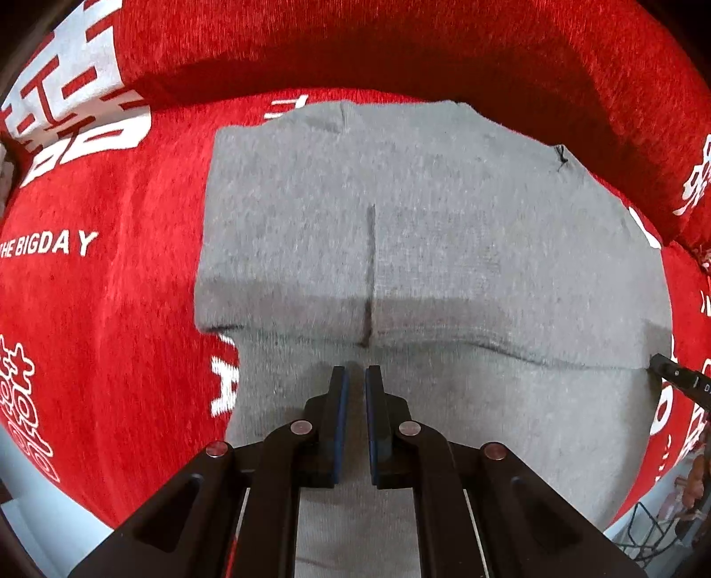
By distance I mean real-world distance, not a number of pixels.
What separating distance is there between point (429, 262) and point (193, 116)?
0.277 meters

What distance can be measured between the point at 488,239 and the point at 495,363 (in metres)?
0.074

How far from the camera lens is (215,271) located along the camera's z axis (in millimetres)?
128

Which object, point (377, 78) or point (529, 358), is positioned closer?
point (529, 358)

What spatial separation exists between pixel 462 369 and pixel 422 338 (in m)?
0.032

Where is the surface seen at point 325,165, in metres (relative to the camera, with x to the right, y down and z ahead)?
(-0.021, -0.084, 0.156)

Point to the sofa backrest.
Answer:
(400, 54)

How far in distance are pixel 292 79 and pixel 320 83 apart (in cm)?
2.6

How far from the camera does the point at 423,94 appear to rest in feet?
0.642

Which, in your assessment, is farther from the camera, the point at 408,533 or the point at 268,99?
the point at 268,99

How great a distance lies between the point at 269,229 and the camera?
140 millimetres

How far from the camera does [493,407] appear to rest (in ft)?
0.445

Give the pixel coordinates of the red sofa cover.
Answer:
(111, 311)

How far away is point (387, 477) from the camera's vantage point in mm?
65

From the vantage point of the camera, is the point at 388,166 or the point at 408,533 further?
the point at 388,166

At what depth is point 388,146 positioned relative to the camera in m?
0.167

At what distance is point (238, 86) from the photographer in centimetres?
18.4

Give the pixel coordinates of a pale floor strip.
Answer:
(40, 516)

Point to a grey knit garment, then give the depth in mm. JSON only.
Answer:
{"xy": [427, 231], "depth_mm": 150}

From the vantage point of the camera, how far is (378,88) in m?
0.196

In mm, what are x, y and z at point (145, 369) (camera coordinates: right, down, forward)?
(-139, 44, 138)
